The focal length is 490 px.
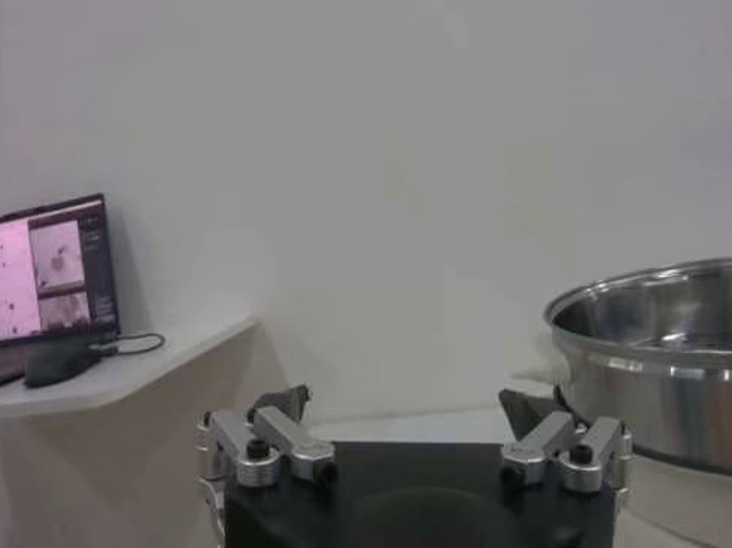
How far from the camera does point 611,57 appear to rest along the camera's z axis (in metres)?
0.663

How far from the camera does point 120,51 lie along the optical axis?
0.896m

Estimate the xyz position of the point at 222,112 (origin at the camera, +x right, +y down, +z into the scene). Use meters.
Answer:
(-0.244, -0.277, 0.851)

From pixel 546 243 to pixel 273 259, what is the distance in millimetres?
448

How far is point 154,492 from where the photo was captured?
97.9 centimetres

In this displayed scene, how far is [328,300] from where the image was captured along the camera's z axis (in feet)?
2.725

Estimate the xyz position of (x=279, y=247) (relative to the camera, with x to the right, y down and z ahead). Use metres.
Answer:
(-0.147, -0.044, 0.847)

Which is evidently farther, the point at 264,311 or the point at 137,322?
the point at 137,322

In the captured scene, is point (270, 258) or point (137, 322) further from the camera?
point (137, 322)

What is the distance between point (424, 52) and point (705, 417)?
0.642 metres

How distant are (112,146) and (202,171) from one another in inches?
7.66

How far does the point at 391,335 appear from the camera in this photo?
80.6 cm

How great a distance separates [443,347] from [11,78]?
96.7 centimetres

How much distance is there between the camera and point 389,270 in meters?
0.795

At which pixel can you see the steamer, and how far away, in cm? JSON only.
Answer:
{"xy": [720, 359], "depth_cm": 25.4}

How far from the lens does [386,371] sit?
0.815m

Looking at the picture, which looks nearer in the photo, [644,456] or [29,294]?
[644,456]

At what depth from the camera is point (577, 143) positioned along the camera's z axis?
690 mm
